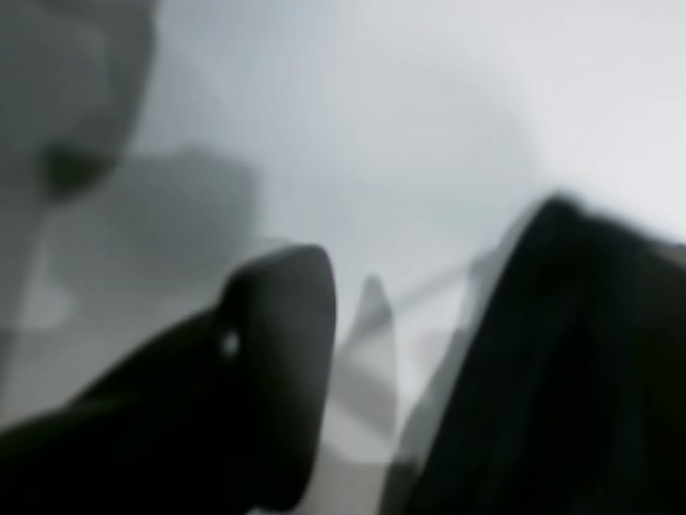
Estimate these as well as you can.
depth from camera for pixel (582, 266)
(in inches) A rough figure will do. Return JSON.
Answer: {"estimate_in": 5}
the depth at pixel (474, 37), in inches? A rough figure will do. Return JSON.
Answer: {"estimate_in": 5}
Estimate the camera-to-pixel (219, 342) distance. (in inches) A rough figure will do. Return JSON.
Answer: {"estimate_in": 3}
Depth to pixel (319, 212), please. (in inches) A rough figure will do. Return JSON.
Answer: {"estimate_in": 6}
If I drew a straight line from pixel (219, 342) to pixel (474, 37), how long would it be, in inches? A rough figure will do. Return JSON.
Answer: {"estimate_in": 4}
